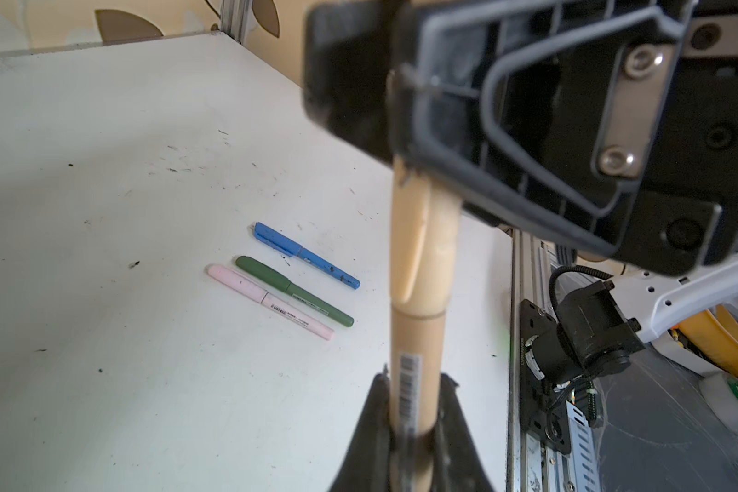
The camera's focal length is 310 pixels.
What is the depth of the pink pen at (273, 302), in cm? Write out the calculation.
Physical span ~ 13.9 cm
Opposite edges: (209, 266), (332, 335)
Span in pixels = sqrt((332 - 209)**2 + (335 - 266)**2) = 141 px
Depth = focal length * physical span / span in pixels = 310 * 13.9 / 141 = 30.6 cm
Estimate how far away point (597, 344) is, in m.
0.35
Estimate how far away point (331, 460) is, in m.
0.26
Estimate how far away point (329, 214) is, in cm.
44.0
